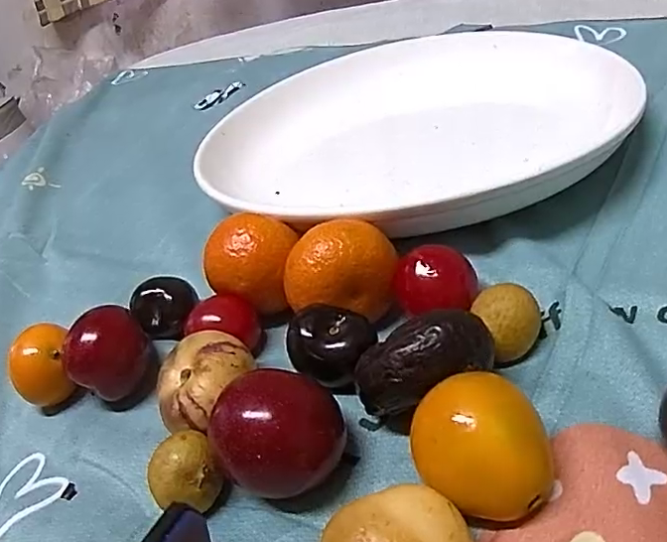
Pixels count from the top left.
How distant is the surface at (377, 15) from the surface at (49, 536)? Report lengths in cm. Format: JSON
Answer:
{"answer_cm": 61.9}
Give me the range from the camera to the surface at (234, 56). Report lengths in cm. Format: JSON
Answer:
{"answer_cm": 69.5}
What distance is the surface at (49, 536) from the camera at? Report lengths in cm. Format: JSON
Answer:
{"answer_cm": 19.7}
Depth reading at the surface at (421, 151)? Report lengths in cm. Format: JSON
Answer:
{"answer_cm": 34.1}
